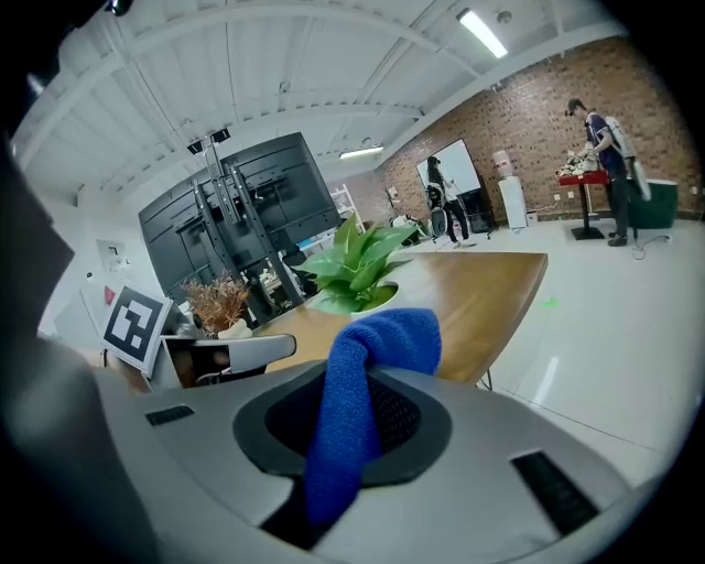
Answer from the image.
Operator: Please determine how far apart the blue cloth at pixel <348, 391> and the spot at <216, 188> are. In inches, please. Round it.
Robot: 40 in
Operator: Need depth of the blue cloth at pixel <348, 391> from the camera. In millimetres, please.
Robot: 80 mm
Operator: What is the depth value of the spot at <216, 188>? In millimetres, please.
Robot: 644 mm
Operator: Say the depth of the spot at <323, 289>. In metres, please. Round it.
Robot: 0.24 m
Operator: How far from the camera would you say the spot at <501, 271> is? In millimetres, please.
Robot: 270 mm
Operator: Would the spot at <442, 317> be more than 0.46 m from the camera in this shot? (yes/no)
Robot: No
